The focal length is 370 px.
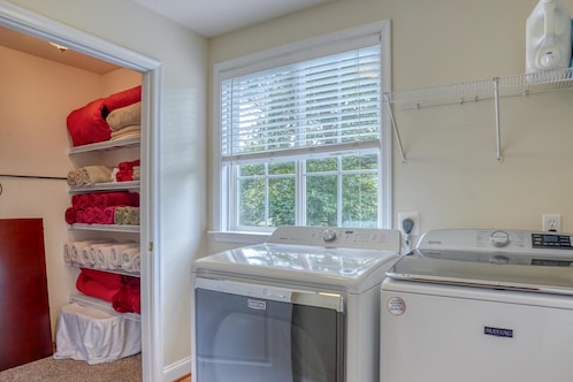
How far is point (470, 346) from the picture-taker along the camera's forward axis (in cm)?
103

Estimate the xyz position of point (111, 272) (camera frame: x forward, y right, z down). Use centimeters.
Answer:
(283, -134, 63)

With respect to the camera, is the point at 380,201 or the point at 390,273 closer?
the point at 390,273

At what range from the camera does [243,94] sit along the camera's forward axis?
2593mm

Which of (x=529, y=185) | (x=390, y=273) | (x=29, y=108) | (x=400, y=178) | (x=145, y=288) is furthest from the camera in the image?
(x=29, y=108)

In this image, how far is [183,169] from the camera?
99.1 inches

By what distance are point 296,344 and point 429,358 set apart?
44 cm

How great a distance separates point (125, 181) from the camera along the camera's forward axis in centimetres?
275

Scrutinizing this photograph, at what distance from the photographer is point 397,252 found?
166 centimetres

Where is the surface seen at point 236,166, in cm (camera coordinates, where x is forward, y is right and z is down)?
(264, -35, -17)

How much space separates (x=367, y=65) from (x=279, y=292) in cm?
141

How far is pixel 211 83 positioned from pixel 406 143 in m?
1.52

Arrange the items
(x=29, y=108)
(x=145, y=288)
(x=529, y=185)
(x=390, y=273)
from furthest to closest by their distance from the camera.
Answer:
(x=29, y=108), (x=145, y=288), (x=529, y=185), (x=390, y=273)

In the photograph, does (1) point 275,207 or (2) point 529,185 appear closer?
(2) point 529,185

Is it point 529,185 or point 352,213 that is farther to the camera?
point 352,213

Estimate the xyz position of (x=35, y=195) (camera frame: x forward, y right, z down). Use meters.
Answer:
(2.99, -2.00, 0.04)

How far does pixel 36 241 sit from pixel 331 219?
7.68 feet

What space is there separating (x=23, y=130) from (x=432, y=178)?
3.03 m

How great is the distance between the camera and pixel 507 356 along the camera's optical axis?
0.98 meters

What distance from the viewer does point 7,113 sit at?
2.88 meters

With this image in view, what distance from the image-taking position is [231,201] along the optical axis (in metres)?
2.64

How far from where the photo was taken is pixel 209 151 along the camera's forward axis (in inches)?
106

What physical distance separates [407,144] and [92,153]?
276 centimetres
